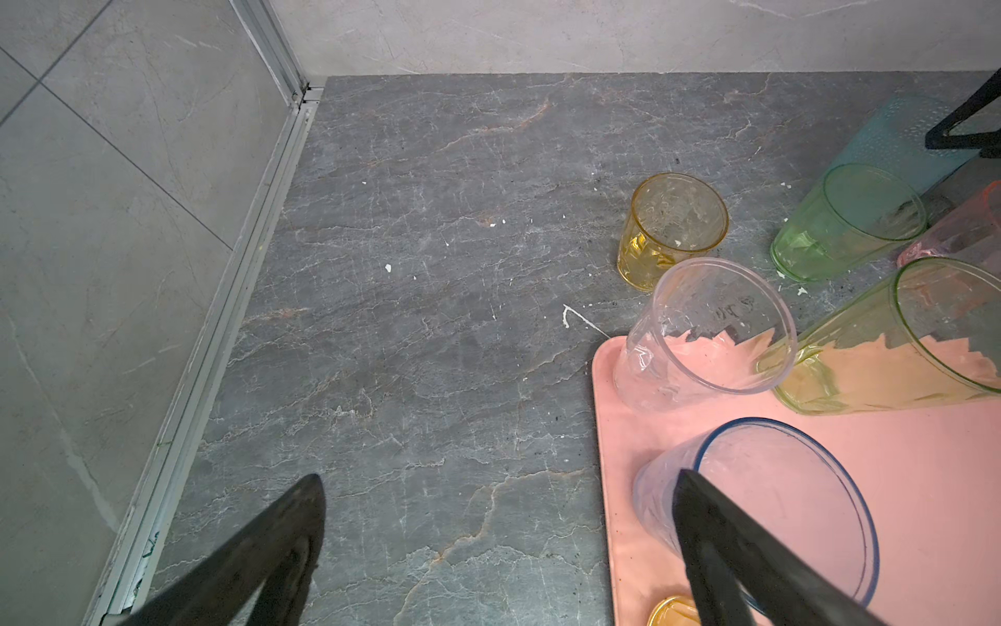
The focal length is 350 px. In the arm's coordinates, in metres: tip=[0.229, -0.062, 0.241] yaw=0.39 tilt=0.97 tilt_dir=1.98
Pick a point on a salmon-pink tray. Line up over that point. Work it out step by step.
Salmon-pink tray: pixel (912, 477)
Going straight down, the gripper lands at: (504, 501)
Gap right in the picture ≈ 0.348 m
Gap up in the picture ≈ 0.014 m
Picture right, in the arm's axes = (cos(yaw), sin(yaw)) = (cos(0.39), sin(0.39)) = (0.925, 0.380)
Picture up, in the arm's axes = (-sin(yaw), cos(yaw)) = (-0.380, 0.925)
Move = gap right × picture right + gap up × picture up = 0.348 × (0.925, 0.380) + 0.014 × (-0.380, 0.925) = (0.317, 0.145) m
Target = tip + move = (0.229, -0.062) + (0.317, 0.145) = (0.546, 0.083) m
Distance to move = √(0.317² + 0.145²) = 0.349 m
Lined up already (within 0.02 m)? 0.349 ≥ 0.02, so no
